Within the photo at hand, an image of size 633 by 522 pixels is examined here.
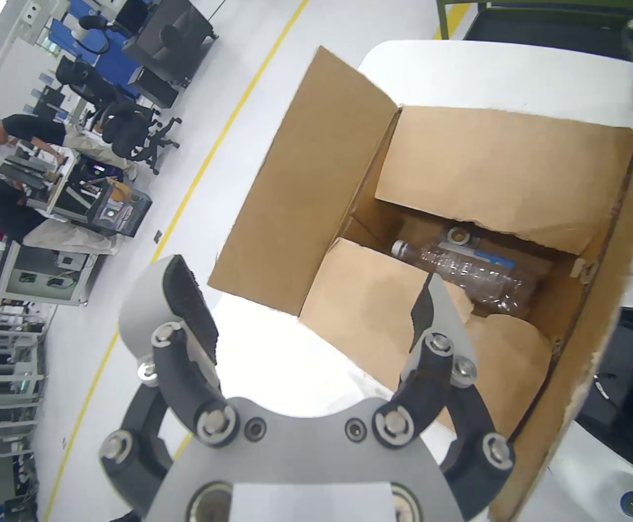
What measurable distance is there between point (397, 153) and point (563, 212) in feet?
0.59

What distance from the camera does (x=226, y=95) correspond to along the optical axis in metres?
2.13

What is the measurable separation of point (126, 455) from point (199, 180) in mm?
2265

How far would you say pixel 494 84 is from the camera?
39.0 centimetres

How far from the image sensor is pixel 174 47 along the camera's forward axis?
7.994ft

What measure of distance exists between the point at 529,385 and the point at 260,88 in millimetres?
2341

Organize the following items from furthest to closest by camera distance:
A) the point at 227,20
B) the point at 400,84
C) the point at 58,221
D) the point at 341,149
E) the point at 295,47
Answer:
the point at 227,20 → the point at 58,221 → the point at 295,47 → the point at 400,84 → the point at 341,149

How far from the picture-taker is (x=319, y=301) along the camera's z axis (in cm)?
29.4

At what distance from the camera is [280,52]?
187.0cm

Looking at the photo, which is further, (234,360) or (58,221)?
(58,221)

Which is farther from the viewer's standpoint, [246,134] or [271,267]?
[246,134]

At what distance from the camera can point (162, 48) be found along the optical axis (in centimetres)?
237.9

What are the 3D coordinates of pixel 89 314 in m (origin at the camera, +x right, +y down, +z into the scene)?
(-2.535, 0.592, 2.601)

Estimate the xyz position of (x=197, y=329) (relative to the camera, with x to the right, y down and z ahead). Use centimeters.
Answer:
(-4.5, 2.7, 9.4)

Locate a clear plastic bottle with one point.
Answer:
[464,270]

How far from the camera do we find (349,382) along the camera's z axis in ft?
1.34

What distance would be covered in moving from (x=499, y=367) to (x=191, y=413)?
0.23 meters

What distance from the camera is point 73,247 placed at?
7.208ft
